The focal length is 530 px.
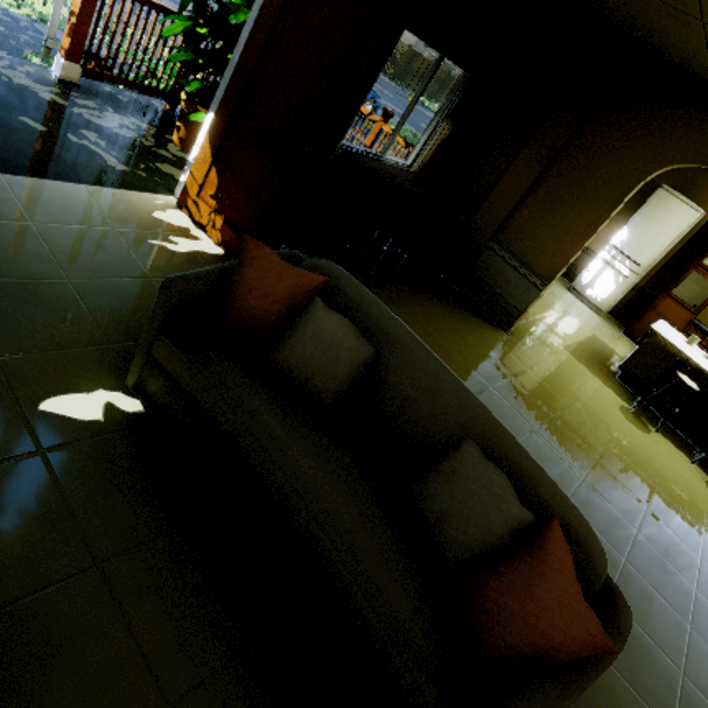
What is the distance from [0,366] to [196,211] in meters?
2.09

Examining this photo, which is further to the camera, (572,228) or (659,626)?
(572,228)

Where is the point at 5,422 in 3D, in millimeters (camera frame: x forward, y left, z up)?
(1992, 1326, -251)

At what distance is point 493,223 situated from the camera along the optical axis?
19.0 feet

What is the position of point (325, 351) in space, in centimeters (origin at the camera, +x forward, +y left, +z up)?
(221, 12, 2)

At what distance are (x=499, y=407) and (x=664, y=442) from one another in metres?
2.82

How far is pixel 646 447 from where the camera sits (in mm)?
5582

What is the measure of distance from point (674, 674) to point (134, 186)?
182 inches

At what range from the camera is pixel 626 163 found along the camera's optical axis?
5.00 metres

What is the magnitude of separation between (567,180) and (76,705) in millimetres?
5553

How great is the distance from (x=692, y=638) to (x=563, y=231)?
11.9 feet

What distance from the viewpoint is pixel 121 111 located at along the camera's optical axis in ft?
15.5

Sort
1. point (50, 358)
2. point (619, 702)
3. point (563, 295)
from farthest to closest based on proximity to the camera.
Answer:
1. point (563, 295)
2. point (619, 702)
3. point (50, 358)

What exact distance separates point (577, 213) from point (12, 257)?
4.91 meters

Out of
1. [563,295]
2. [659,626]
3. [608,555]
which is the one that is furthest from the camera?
[563,295]

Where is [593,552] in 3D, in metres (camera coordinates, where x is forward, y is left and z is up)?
(1.90, -0.83, -0.68)

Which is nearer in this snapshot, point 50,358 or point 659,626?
point 50,358

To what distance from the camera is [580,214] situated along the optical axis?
5.30 meters

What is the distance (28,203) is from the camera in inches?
119

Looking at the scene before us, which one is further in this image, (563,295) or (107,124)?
(563,295)

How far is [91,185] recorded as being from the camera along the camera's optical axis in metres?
3.53

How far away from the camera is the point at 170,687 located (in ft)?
5.50

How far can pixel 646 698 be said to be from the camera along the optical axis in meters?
2.81
